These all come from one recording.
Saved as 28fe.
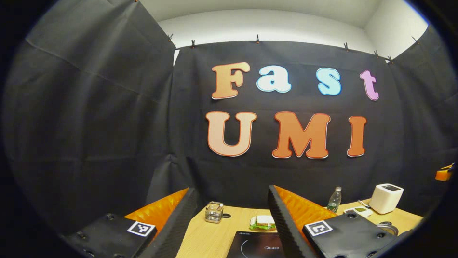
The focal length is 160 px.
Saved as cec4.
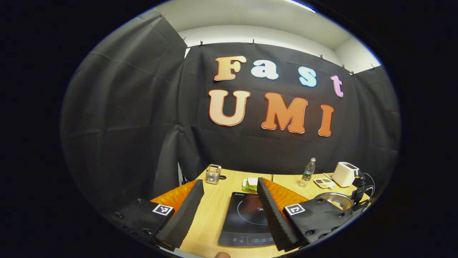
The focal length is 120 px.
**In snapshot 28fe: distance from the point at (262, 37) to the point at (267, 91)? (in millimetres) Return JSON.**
{"answer_mm": 632}

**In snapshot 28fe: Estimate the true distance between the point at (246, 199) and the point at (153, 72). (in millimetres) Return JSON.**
{"answer_mm": 1000}

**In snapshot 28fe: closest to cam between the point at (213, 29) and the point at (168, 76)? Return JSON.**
{"answer": "point at (168, 76)"}

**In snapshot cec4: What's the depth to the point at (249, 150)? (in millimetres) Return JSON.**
{"answer_mm": 800}

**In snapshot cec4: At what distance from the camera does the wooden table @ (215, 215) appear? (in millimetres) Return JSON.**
{"answer_mm": 318}

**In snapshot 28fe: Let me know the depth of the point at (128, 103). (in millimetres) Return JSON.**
{"answer_mm": 584}

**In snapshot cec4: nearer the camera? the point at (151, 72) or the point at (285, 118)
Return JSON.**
{"answer": "point at (151, 72)"}

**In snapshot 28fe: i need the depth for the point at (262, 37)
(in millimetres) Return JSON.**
{"answer_mm": 1053}

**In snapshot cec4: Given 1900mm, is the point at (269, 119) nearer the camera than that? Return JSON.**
{"answer": true}

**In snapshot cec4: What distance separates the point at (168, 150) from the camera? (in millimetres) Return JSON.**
{"answer_mm": 705}

